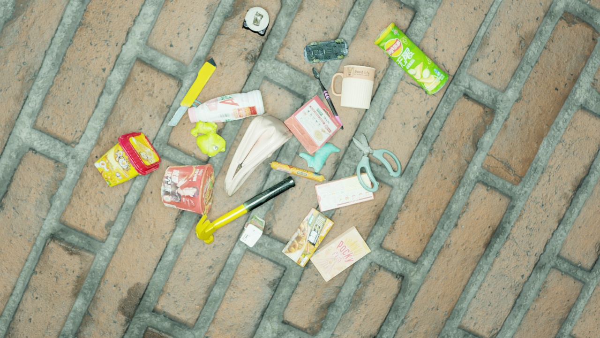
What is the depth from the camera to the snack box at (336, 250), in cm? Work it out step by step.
Opposite edges: (317, 269), (362, 238)
Actual size across the view ≈ 15.8 cm
Apparent size = √((362 − 317)² + (269 − 238)²) = 55 px
Focal length ≈ 430 px
Depth = focal length × actual size ÷ apparent size = 430 × 15.8 ÷ 55 = 123.5 cm
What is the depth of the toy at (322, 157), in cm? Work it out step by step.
Opposite edges: (331, 143), (308, 166)
Actual size across the view ≈ 9.0 cm
Apparent size = √((331 − 308)² + (166 − 143)²) = 33 px
Depth = focal length × actual size ÷ apparent size = 430 × 9.0 ÷ 33 = 117.3 cm
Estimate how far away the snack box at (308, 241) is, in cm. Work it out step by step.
Opposite edges: (323, 214), (292, 260)
Actual size across the view ≈ 15.5 cm
Apparent size = √((323 − 292)² + (260 − 214)²) = 55 px
Depth = focal length × actual size ÷ apparent size = 430 × 15.5 ÷ 55 = 121.2 cm
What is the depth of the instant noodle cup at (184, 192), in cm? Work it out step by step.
Opposite edges: (161, 189), (212, 189)
Actual size across the view ≈ 13.6 cm
Apparent size = 212 − 161 = 51 px
Depth = focal length × actual size ÷ apparent size = 430 × 13.6 ÷ 51 = 114.7 cm
